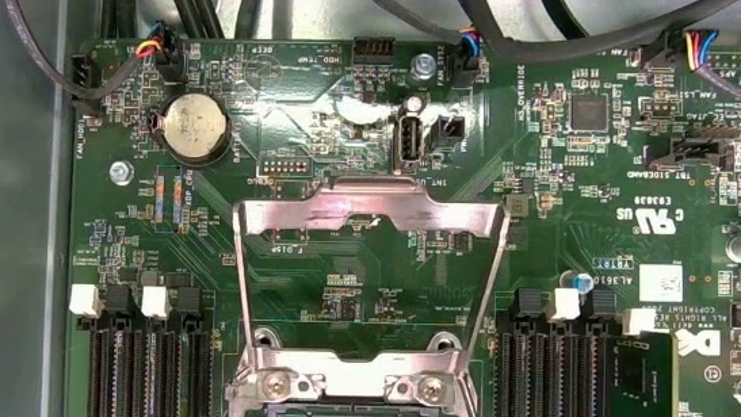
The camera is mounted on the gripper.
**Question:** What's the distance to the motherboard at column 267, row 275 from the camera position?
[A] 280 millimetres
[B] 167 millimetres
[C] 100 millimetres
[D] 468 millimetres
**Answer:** B

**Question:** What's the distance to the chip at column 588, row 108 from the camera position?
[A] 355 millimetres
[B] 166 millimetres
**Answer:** B

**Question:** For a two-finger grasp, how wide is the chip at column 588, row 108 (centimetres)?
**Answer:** 1.1 centimetres

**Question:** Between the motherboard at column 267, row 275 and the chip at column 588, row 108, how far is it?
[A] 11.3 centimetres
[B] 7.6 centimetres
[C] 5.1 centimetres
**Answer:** A

